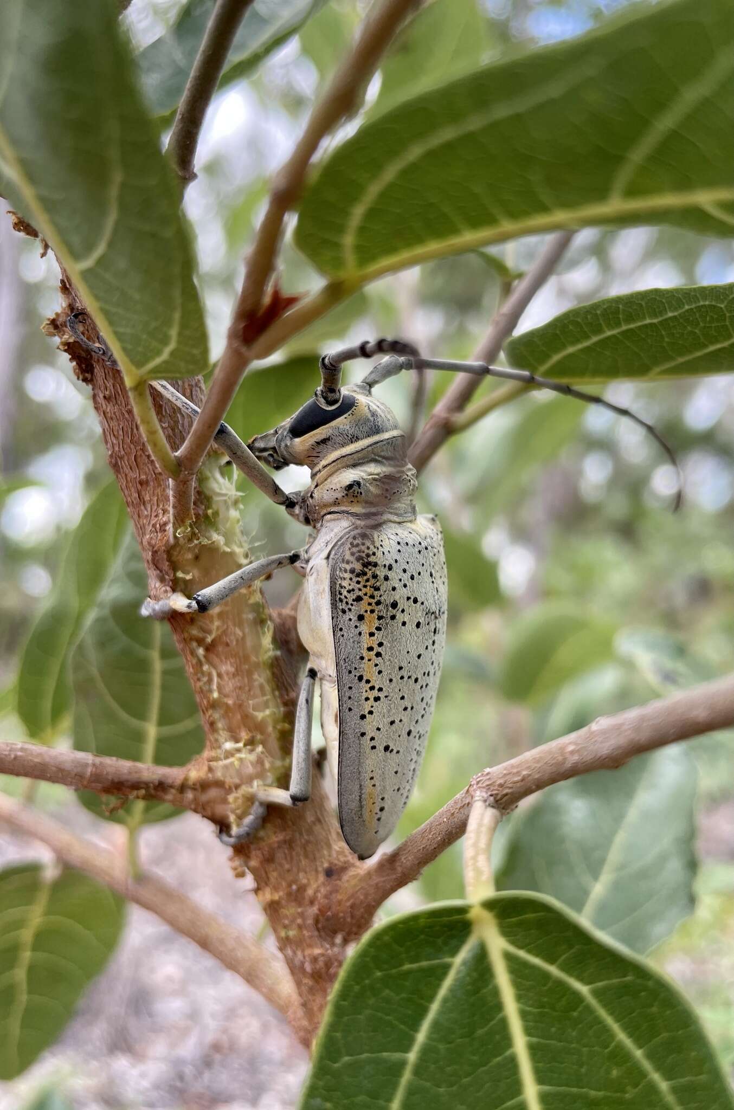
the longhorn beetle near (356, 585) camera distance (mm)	105
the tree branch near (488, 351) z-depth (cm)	10.3
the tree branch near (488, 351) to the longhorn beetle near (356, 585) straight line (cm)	2.8
